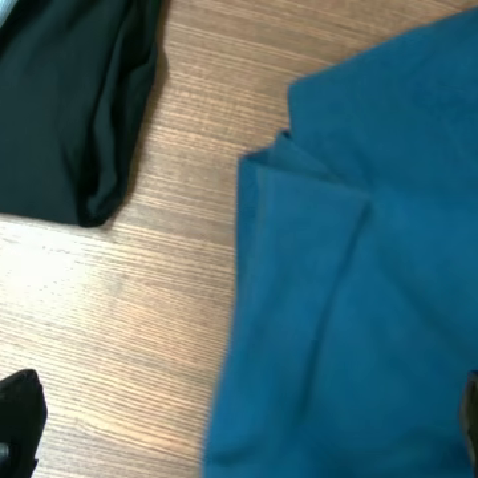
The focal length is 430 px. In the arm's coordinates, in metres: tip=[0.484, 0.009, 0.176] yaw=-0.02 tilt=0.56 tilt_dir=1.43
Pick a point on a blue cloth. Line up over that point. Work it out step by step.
Blue cloth: at (460, 205)
Where the gripper would land: (231, 320)
Error right in the picture ≈ 0.154 m
Error up in the picture ≈ 0.079 m
Picture right, in the arm's axes = (cos(yaw), sin(yaw)) = (cos(-0.02), sin(-0.02)) = (1.000, -0.020)
Picture up, in the arm's axes = (-sin(yaw), cos(yaw)) = (0.020, 1.000)
Move = error right * picture right + error up * picture up = 0.154 * (1.000, -0.020) + 0.079 * (0.020, 1.000) = (0.156, 0.076) m
Goal = tip + move = (0.484, 0.009) + (0.156, 0.076) = (0.640, 0.085) m
Length of the move = sqrt(0.156^2 + 0.076^2) = 0.174 m
Lined up already (within 0.02 m)? 0.174 >= 0.02, so no
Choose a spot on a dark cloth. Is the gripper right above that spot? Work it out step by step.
Dark cloth: at (25, 153)
Where the gripper would land: (231, 320)
Error right in the picture ≈ -0.120 m
Error up in the picture ≈ 0.098 m
Picture right, in the arm's axes = (cos(yaw), sin(yaw)) = (cos(-0.02), sin(-0.02)) = (1.000, -0.020)
Picture up, in the arm's axes = (-sin(yaw), cos(yaw)) = (0.020, 1.000)
Move = error right * picture right + error up * picture up = -0.120 * (1.000, -0.020) + 0.098 * (0.020, 1.000) = (-0.118, 0.100) m
Goal = tip + move = (0.484, 0.009) + (-0.118, 0.100) = (0.366, 0.109) m
Length of the move = sqrt((-0.118)^2 + 0.100^2) = 0.155 m
Lined up (within 0.02 m)? 0.155 >= 0.02, so no
